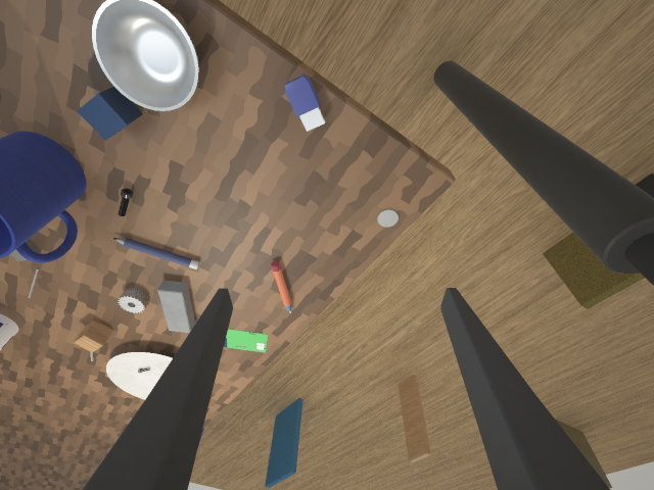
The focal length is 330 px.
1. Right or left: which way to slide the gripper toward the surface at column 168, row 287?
Left.
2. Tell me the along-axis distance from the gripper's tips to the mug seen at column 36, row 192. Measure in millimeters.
204mm.
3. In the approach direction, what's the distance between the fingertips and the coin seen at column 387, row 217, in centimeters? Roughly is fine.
25cm.
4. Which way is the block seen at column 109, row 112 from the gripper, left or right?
Left.
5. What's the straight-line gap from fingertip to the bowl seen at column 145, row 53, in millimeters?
316mm.
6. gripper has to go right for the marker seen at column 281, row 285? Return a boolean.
False
